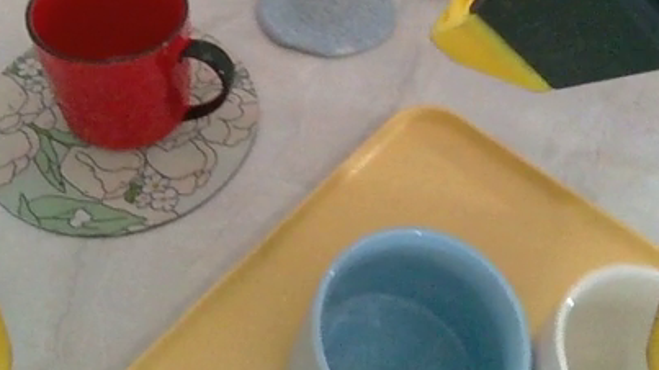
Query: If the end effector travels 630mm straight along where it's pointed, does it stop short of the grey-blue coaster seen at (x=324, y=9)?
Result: no
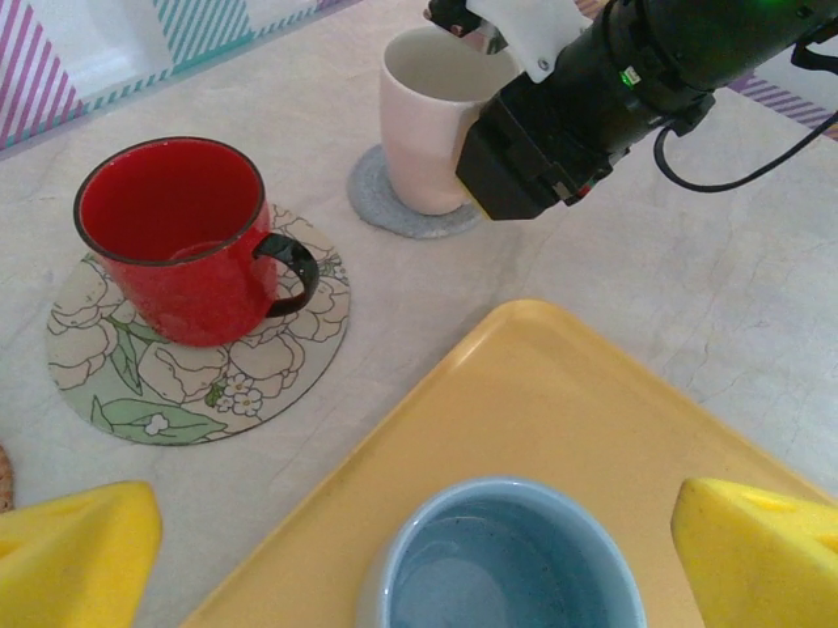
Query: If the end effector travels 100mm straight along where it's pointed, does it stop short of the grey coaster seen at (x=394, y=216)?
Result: yes
